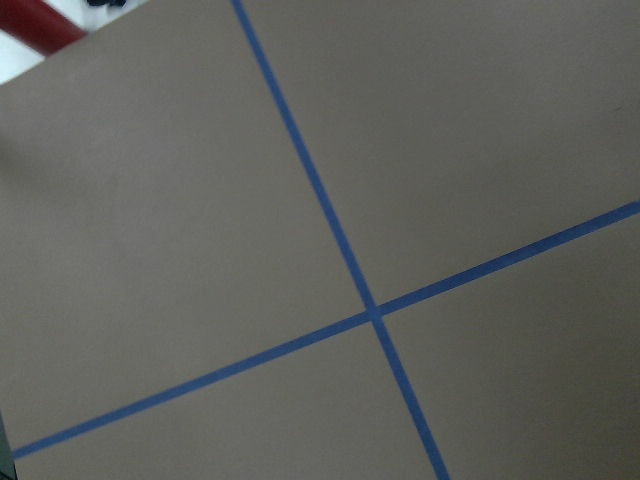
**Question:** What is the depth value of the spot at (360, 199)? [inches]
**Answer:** Somewhere near 16.5 in.

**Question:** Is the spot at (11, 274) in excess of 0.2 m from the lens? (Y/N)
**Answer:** Y

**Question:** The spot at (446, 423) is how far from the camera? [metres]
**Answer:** The spot at (446, 423) sits about 0.384 m away.

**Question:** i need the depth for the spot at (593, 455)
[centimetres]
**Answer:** It's roughly 35.9 cm from the lens.

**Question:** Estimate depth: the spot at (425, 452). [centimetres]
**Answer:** It's about 38.5 cm away.

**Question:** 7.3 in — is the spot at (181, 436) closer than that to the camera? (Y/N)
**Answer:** N

